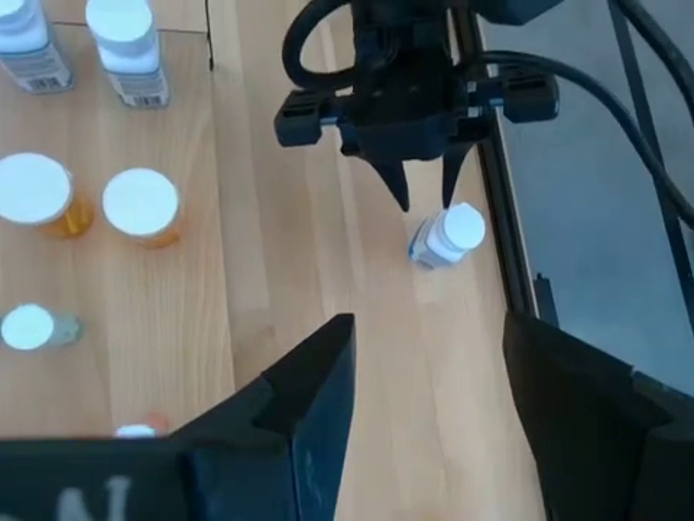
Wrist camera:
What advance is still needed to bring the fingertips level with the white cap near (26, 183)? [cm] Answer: 18.7 centimeters
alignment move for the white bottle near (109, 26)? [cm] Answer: Left: 18.8 centimeters, then up: 9.1 centimeters
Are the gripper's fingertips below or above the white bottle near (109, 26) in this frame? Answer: Below
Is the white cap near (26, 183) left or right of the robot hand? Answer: Left
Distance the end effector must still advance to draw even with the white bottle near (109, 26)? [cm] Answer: 23.5 centimeters
